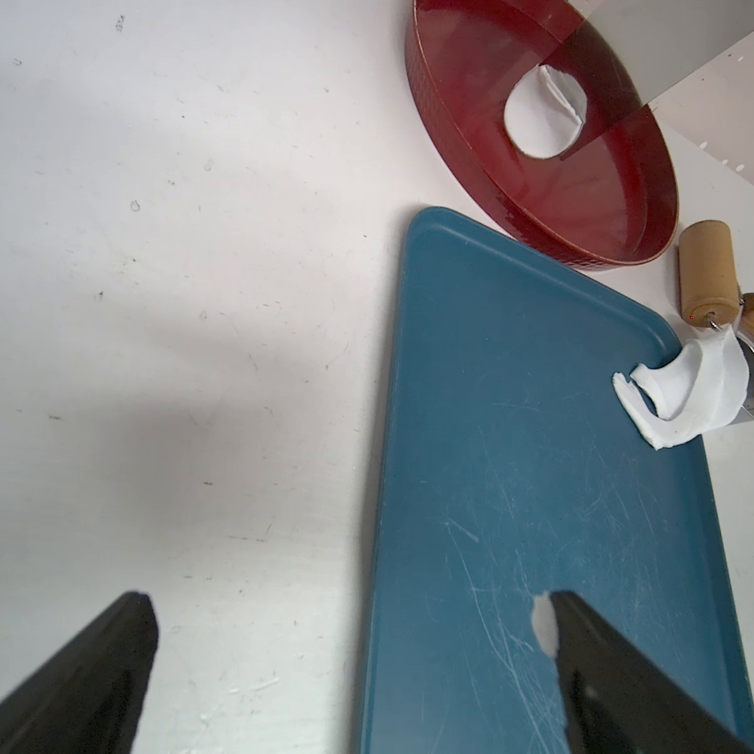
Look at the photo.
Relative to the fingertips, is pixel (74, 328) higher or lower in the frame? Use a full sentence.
Pixel (74, 328) is higher in the frame.
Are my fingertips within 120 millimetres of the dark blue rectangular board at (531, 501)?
no
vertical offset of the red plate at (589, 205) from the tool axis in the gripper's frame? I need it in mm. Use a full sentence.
The TCP, moving up or down in the tool frame to center on the red plate at (589, 205), needs to go 39 millimetres up.
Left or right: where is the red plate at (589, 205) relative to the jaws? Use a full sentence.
Relative to the gripper, the red plate at (589, 205) is on the right.
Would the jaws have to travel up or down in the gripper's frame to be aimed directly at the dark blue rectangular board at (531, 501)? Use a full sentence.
To aim directly at the dark blue rectangular board at (531, 501), the end effector must shift, in its own frame, down.
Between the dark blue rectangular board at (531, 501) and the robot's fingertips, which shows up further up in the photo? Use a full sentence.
The dark blue rectangular board at (531, 501) is further up in the photo.
